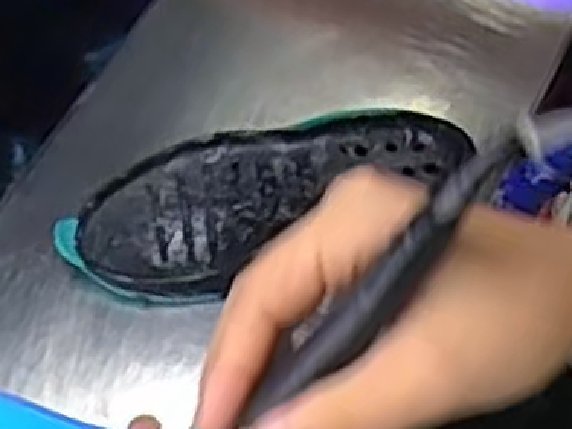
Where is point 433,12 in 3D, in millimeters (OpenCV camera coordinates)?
(91, -124, 681)

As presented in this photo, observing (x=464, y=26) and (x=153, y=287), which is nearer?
(x=153, y=287)

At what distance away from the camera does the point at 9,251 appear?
2.003 feet

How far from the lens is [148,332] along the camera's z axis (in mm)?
588

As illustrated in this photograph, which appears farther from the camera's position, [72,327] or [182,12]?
[182,12]

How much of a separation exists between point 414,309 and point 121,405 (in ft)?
1.07

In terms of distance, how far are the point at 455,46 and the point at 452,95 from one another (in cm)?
3.7

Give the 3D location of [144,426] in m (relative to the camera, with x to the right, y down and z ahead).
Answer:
(-0.043, 0.066, 0.355)

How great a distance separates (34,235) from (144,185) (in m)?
0.07

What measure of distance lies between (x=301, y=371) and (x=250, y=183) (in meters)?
0.32

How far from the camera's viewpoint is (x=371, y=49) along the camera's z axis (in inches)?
26.58

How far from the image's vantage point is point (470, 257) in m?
0.28

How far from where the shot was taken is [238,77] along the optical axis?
674 mm

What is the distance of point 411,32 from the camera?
680 mm

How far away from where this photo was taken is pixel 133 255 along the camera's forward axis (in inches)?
22.97

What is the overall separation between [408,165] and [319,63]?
0.11 metres

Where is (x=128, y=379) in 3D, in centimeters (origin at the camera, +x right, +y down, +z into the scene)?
(-7.8, 8.3, 58.1)

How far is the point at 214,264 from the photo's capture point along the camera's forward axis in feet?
1.90

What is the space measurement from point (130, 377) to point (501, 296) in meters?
0.33

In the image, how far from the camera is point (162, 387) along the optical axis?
581 millimetres
